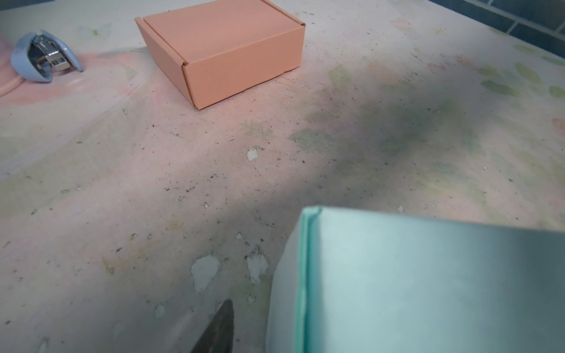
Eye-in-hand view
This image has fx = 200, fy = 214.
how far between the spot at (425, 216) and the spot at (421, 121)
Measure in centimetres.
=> 12.1 cm
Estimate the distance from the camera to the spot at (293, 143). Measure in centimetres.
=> 19.7 cm
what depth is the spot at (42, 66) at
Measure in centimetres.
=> 20.9 cm
